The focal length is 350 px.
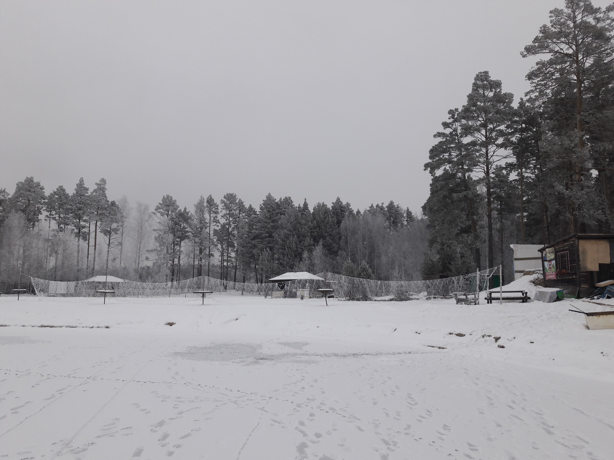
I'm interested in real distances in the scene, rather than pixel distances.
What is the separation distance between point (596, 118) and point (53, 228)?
47.1 metres

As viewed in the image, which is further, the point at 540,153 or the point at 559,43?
the point at 540,153

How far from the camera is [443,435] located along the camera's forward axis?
124 inches

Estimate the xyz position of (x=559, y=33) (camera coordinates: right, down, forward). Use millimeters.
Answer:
(11931, -9260, 16516)

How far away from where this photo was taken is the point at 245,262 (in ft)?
144

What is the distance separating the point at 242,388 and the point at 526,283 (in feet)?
56.1

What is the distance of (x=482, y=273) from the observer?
1633cm

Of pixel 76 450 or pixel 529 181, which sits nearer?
pixel 76 450

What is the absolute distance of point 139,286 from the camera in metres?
25.4

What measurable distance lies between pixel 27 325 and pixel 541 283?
2188cm

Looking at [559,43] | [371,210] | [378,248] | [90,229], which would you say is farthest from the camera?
[371,210]

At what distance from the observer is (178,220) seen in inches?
1630

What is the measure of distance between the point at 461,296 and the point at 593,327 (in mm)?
9379

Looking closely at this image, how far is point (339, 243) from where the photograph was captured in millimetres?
44062

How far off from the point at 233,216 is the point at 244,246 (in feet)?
18.8

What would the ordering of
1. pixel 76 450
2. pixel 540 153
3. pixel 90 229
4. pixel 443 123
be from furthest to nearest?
pixel 90 229 > pixel 443 123 > pixel 540 153 > pixel 76 450

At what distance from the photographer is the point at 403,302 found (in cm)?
1595

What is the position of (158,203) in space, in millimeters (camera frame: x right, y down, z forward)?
(-17490, -3116, 41281)

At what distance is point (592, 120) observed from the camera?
16.2 metres

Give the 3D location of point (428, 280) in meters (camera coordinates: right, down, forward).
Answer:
(7.19, 2.99, 20.70)

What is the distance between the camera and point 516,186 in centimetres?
2569

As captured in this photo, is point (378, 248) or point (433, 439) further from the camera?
point (378, 248)

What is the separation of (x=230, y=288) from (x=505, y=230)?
30.2 meters
